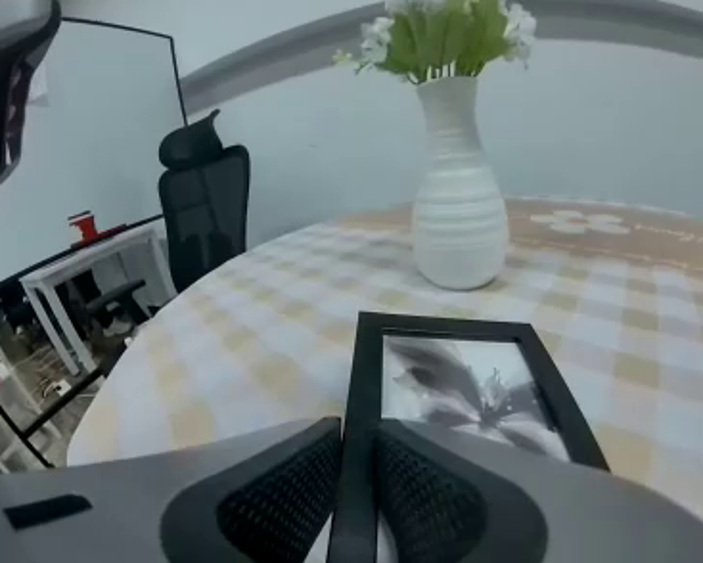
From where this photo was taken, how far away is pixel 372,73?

1064 millimeters.

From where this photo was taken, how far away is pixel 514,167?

1045 millimeters.

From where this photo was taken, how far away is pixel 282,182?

1410 millimeters.

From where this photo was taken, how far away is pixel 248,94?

1256 millimeters.

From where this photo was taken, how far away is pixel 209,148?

899 millimeters.

